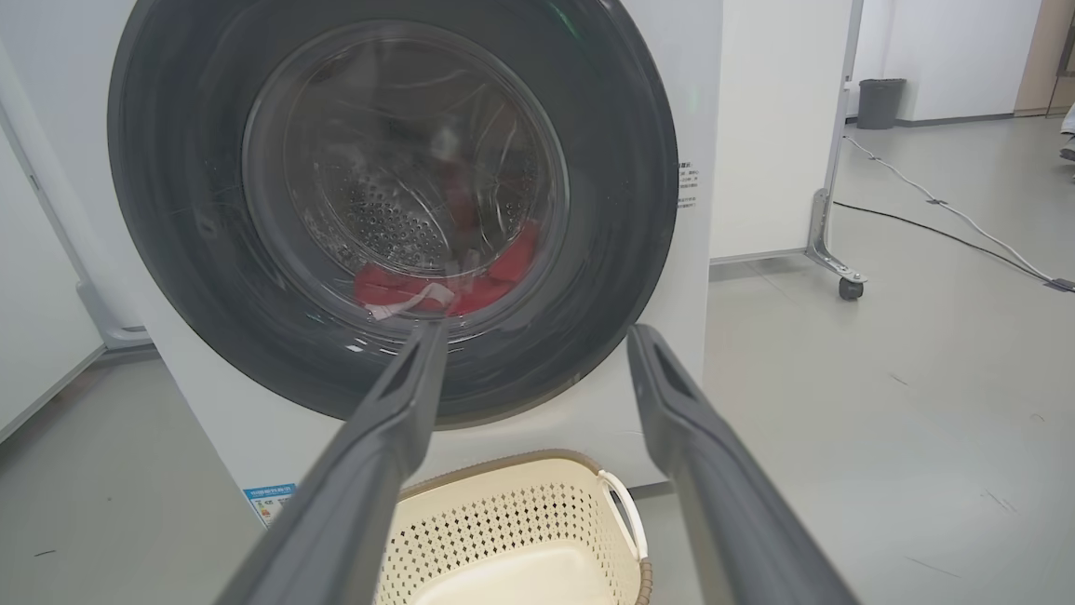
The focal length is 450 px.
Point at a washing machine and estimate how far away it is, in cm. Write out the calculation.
Pixel: (377, 124)
Edge pixels: (84, 214), (709, 214)
Apparent size = 709 - 84 = 625 px
Physical size ≈ 56.1 cm
Distance from the camera = focal length · physical size / apparent size = 450 · 56.1 / 625 = 40.4 cm
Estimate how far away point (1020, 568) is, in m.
0.48
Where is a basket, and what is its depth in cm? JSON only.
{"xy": [509, 529], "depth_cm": 53.0}
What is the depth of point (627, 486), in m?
0.61
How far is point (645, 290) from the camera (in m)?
0.41
